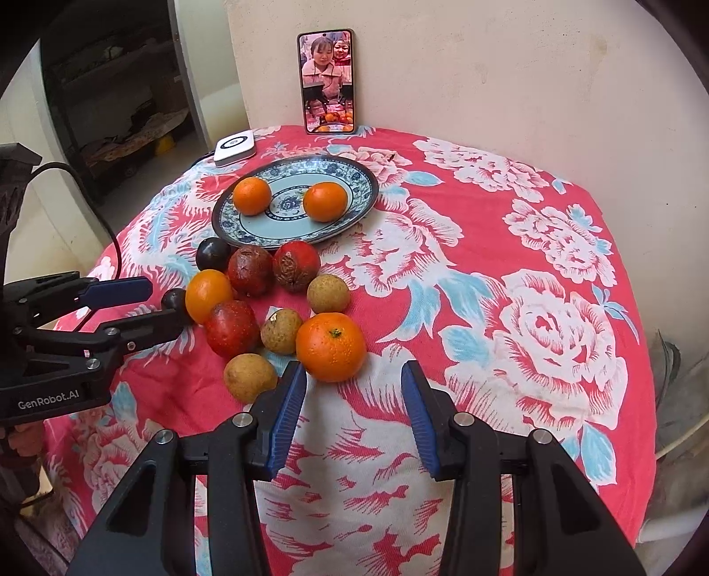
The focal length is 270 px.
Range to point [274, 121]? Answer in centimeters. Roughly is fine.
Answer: about 37 cm
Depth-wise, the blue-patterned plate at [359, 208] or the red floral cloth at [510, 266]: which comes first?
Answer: the red floral cloth
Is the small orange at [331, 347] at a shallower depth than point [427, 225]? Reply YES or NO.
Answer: YES
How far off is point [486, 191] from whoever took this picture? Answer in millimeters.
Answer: about 241 mm
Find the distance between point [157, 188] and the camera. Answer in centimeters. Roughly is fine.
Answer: about 148 cm
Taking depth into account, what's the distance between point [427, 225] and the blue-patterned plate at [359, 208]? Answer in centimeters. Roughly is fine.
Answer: about 6 cm
